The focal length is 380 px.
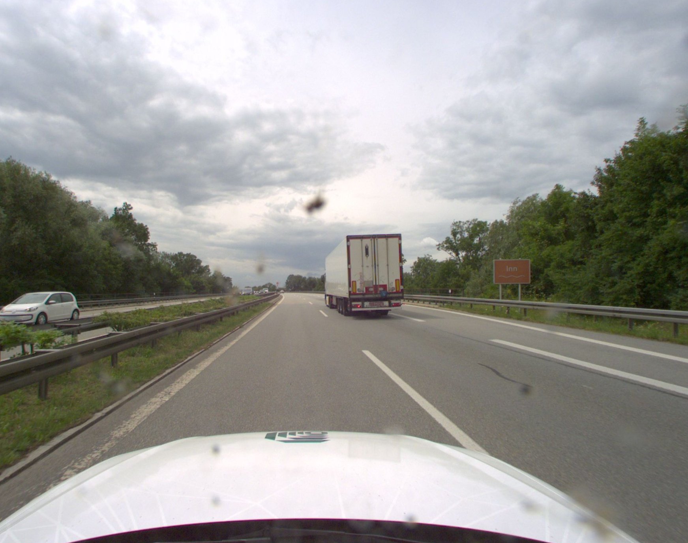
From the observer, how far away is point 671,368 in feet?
25.5

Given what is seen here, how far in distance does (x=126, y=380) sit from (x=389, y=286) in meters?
13.0

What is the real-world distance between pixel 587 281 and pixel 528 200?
97.2 feet

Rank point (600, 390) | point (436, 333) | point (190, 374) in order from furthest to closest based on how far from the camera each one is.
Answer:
point (436, 333), point (190, 374), point (600, 390)

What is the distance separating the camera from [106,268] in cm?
4077

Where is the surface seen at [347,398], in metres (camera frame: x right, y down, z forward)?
(0.01, 1.79, 5.47)

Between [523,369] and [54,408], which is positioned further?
[523,369]

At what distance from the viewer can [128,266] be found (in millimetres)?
50187

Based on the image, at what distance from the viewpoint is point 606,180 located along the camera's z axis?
21.8 metres

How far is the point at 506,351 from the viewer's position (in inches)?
381

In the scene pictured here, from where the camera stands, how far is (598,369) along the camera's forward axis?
7.59 meters

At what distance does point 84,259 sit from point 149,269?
42738 millimetres

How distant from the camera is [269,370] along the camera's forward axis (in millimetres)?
7304

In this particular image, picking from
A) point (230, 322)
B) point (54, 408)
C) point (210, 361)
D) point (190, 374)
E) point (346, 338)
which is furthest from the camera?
point (230, 322)

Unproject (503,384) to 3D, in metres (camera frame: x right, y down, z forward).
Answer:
(2.46, 1.79, 6.43)

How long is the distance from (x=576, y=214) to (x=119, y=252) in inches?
2055

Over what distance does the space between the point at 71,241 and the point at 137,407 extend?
119 feet

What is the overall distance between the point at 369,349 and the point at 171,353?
191 inches

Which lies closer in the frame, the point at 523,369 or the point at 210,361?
the point at 523,369

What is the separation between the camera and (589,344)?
10.7 m

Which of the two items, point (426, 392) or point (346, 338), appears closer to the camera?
point (426, 392)

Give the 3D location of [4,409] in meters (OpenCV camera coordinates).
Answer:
(-4.06, 1.63, 3.99)

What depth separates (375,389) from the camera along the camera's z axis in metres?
6.05
